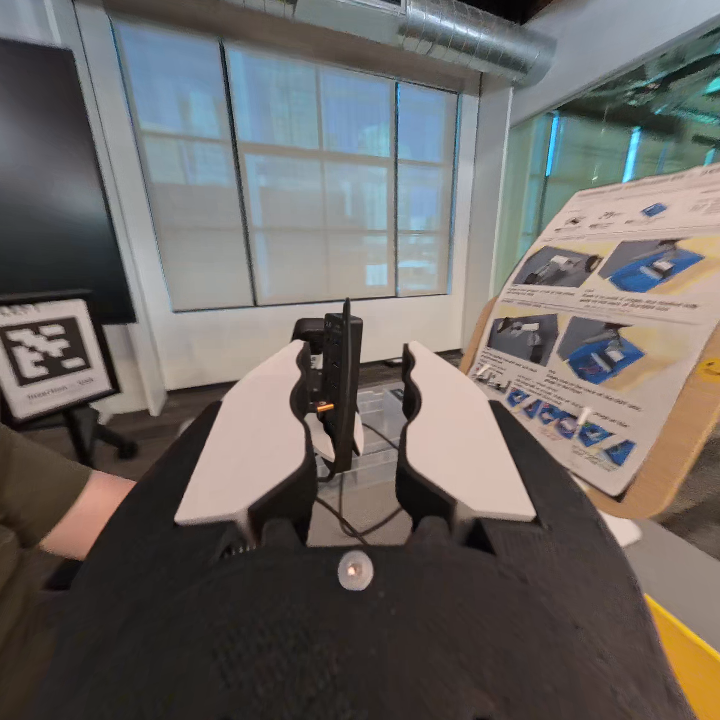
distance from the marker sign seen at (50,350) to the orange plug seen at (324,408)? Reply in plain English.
From the marker sign seen at (50,350) to the orange plug seen at (324,408) it is 88.4 centimeters.
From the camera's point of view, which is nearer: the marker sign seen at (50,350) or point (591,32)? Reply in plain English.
Of the two, the marker sign seen at (50,350) and point (591,32), the one nearest the camera is the marker sign seen at (50,350).
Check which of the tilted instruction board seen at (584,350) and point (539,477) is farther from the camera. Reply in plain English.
Of the pair the tilted instruction board seen at (584,350) and point (539,477), the one farther out is the tilted instruction board seen at (584,350).
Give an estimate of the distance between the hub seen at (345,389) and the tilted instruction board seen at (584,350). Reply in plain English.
The actual distance between the hub seen at (345,389) and the tilted instruction board seen at (584,350) is close to 32.7 centimeters.
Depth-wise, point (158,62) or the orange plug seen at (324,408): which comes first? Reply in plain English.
In this photo, of point (158,62) and the orange plug seen at (324,408), the one closer to the camera is the orange plug seen at (324,408).
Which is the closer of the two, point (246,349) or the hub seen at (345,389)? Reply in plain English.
Looking at point (246,349) and the hub seen at (345,389), what sits nearer the lens is the hub seen at (345,389).
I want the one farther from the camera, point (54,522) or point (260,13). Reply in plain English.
Between point (54,522) and point (260,13), the greater distance from the camera belongs to point (260,13).
